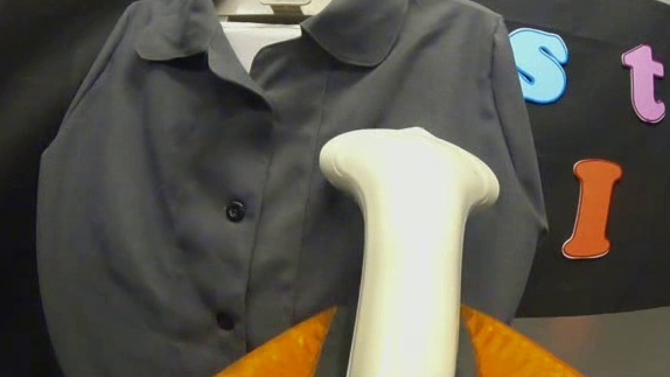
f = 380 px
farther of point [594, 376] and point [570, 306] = Point [570, 306]
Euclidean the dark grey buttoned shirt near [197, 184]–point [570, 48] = 118.7 cm
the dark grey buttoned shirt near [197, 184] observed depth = 27.7 cm
